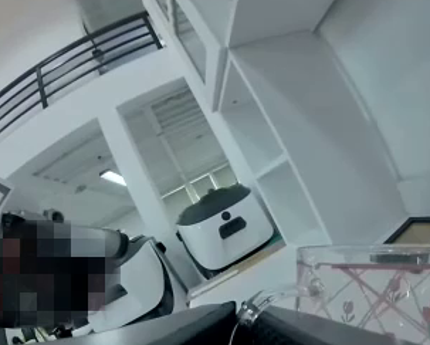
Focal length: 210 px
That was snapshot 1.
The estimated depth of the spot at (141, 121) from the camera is 2782 mm.
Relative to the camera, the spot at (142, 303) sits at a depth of 1031 mm.
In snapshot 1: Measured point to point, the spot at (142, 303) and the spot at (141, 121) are 2292 mm apart.
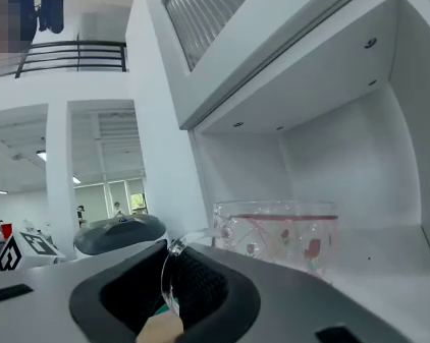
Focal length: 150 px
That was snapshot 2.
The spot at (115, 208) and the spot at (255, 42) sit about 4725 mm from each other.
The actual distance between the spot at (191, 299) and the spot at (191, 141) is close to 206 mm.
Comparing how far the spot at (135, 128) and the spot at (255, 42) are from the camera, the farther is the spot at (135, 128).
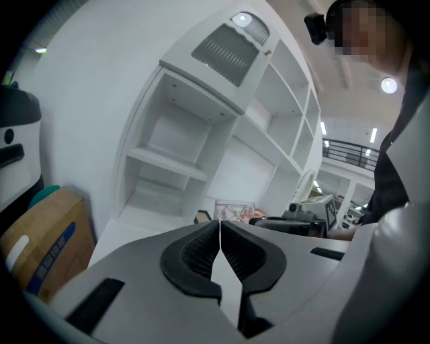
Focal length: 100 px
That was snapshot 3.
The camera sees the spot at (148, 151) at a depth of 309 mm.
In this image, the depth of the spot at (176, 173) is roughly 521 mm.
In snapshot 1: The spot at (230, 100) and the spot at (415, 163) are 511 mm apart.
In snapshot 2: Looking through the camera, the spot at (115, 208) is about 3710 mm away.
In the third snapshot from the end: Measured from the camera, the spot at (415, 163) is 348 mm away.
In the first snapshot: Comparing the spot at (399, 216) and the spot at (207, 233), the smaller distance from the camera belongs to the spot at (399, 216).
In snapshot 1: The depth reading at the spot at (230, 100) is 636 mm.
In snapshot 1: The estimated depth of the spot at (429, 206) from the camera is 322 mm.
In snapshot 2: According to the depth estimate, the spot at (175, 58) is 214 mm from the camera.
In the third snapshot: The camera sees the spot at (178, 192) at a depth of 541 mm.
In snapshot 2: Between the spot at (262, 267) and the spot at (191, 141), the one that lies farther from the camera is the spot at (191, 141).
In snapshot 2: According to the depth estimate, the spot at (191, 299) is 81 mm from the camera.
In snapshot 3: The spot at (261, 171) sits 786 mm from the camera.
